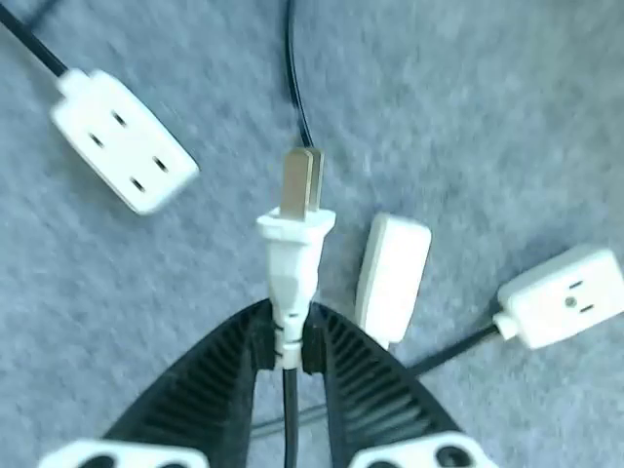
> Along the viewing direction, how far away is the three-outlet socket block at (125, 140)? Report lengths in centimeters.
Close to 17.2 cm.
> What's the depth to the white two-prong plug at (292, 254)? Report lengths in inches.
I'd say 4.4 in.
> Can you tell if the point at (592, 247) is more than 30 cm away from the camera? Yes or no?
no
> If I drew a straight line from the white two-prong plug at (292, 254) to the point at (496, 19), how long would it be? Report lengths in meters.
Close to 0.160 m.
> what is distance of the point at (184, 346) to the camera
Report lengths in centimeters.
The depth is 20.0 cm.
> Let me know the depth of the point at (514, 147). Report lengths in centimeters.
20.7 cm.
